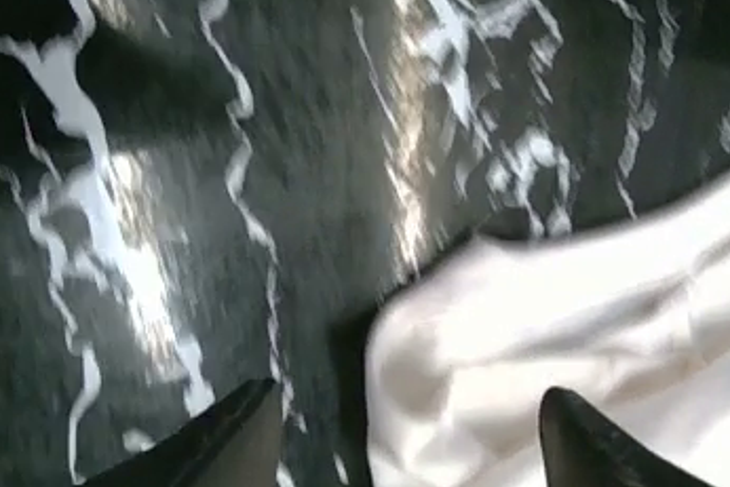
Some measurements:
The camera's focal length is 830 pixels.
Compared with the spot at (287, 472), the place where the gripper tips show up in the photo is higher.
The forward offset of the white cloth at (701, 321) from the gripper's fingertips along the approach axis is 12.3 cm.
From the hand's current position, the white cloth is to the right.
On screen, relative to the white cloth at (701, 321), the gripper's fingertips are lower.
